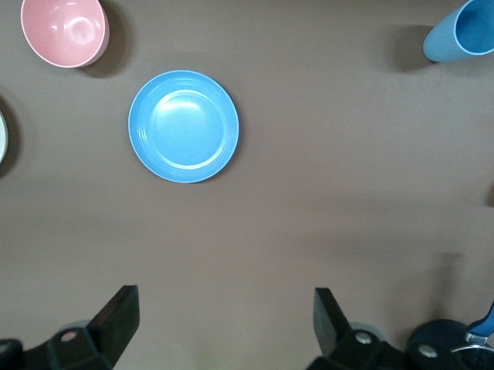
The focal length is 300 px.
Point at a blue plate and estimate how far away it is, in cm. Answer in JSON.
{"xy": [183, 126], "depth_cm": 54.9}
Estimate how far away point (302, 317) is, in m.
0.621
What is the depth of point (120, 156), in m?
0.567
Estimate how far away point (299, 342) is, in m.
0.633
